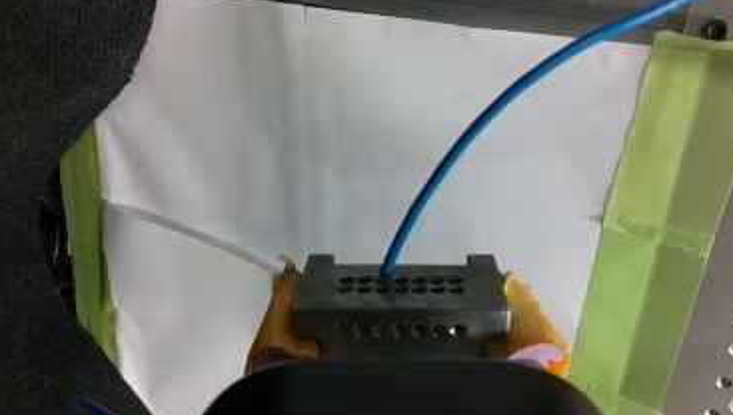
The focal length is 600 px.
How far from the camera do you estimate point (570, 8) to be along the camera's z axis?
0.29 meters

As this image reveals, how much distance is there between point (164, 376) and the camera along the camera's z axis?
53.7 cm

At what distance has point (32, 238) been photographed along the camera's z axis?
511 millimetres

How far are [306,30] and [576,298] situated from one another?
21.7 centimetres

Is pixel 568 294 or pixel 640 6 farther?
pixel 568 294

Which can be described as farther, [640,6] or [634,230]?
[634,230]

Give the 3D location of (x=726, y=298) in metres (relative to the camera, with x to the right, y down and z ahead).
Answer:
(0.175, 0.044, 0.286)

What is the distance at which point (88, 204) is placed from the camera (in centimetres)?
50.6

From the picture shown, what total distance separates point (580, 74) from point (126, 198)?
35.8 centimetres

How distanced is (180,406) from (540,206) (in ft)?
1.27

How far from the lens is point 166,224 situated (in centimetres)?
47.1

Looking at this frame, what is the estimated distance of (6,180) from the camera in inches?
16.63

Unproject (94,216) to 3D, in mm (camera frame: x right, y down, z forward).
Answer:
(-224, 8, 507)

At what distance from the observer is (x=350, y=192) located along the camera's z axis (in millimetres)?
379

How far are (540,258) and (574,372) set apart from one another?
7.0 cm

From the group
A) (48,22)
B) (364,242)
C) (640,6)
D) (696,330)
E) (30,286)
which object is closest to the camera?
(640,6)

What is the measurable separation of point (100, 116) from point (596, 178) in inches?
14.36

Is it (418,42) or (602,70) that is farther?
(418,42)

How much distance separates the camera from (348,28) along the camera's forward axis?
344 millimetres

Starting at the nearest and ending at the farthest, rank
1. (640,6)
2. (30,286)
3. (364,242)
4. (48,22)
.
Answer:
(640,6), (48,22), (364,242), (30,286)

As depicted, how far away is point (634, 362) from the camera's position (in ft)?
1.04

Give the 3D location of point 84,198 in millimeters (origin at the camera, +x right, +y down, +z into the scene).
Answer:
(-231, -7, 507)

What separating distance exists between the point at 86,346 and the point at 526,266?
1.357 feet
